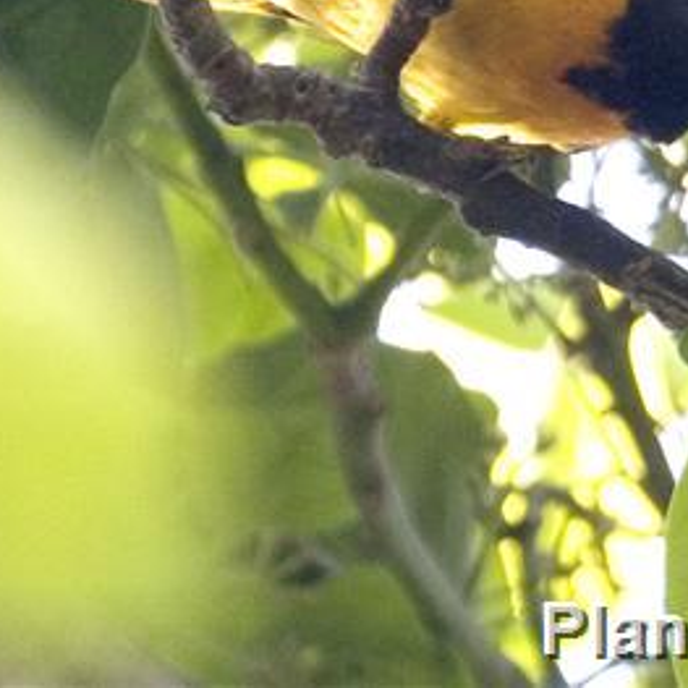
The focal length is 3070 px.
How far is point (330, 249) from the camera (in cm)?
86.6
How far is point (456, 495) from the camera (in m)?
0.837
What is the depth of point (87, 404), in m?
0.335
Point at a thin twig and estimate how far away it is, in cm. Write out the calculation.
Location: (239, 197)
Edges: (147, 37), (323, 338)
Size in pixels = √((323 − 147)² + (338 − 37)²) = 349 px
Real size ≈ 8.9 cm
Depth = focal length × real size / size in pixels = 3070 × 8.9 / 349 = 78.3 cm
